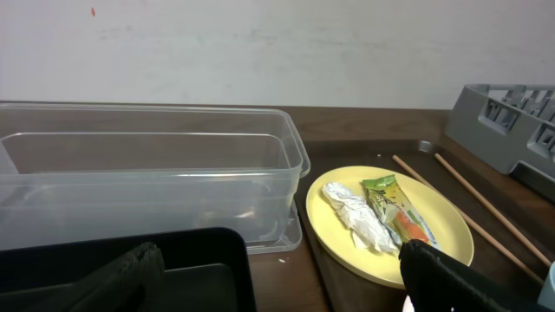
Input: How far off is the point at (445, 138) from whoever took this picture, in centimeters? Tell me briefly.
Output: Relative to the camera, the point at (445, 138) sits at a depth of 55.6 cm.
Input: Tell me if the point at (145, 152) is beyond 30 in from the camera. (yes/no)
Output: no
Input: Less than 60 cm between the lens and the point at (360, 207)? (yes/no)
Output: yes
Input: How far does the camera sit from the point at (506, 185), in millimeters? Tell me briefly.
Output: The point at (506, 185) has a depth from the camera of 436 mm.
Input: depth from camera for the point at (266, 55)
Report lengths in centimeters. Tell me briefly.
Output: The z-distance from the camera to the point at (266, 55) is 55.2 cm.
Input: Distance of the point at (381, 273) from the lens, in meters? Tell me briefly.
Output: In this image, the depth of the point at (381, 273) is roughly 0.273 m.
